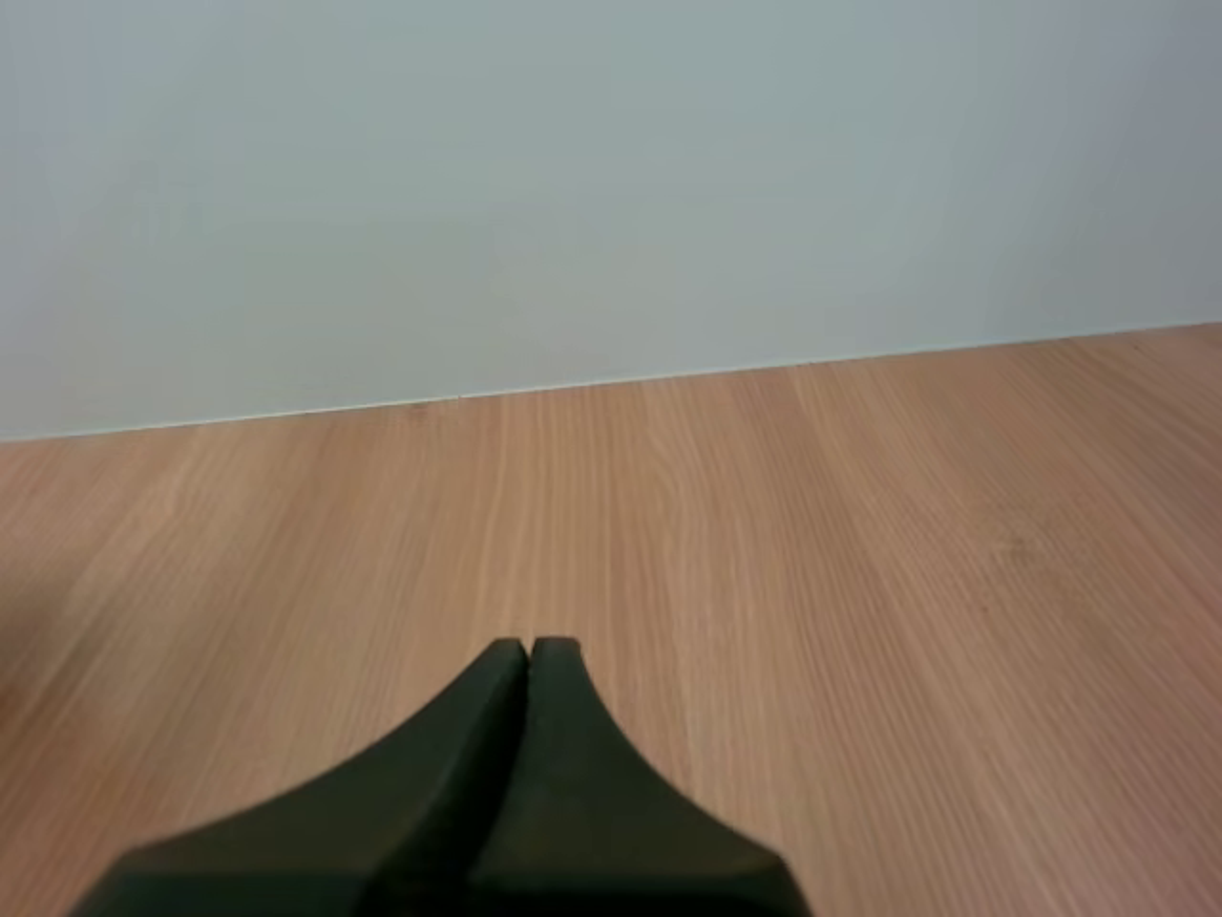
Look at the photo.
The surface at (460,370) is 18 mm above the tabletop.
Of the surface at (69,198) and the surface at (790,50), the surface at (69,198) is lower.
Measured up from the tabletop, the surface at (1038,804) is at 0 mm.
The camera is 218 mm above the tabletop.
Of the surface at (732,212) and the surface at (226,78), the surface at (226,78) is higher.
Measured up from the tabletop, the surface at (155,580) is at 0 mm.
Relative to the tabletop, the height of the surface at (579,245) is 84 mm.
